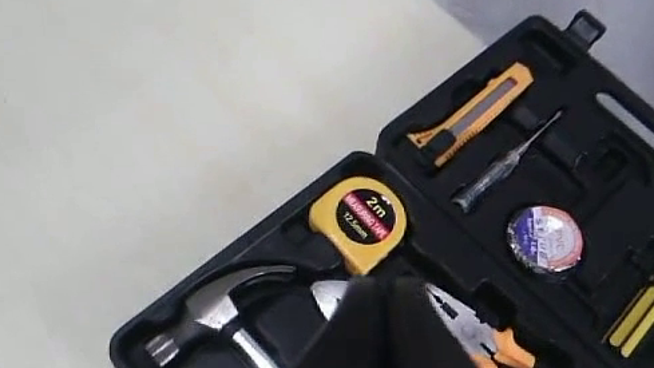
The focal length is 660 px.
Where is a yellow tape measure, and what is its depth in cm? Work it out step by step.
Location: (357, 214)
Edge pixels: (333, 188), (389, 252)
Size in the image = sqrt((389 - 333)**2 + (252 - 188)**2) = 85 px
Actual size ~ 5.8 cm
Depth = focal length * actual size / size in the image = 660 * 5.8 / 85 = 45.0 cm
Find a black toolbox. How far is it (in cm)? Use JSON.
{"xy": [639, 189], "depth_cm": 51.1}
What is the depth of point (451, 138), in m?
0.500
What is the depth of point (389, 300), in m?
0.104
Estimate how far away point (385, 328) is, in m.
0.096
